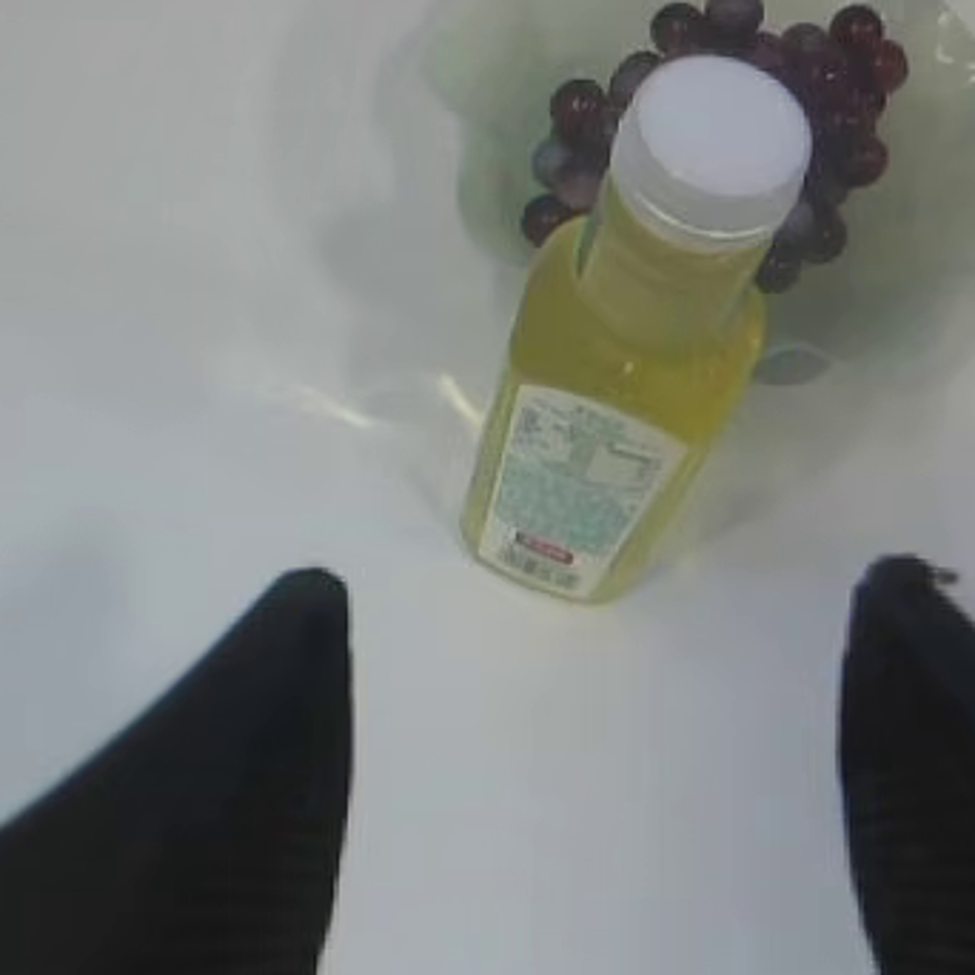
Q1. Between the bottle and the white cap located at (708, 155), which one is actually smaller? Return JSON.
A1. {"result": "white cap"}

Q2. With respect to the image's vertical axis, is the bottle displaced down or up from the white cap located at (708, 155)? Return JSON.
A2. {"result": "down"}

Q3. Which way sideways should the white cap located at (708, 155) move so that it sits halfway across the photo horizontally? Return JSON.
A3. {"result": "left"}

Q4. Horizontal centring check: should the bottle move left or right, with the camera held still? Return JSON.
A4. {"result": "left"}

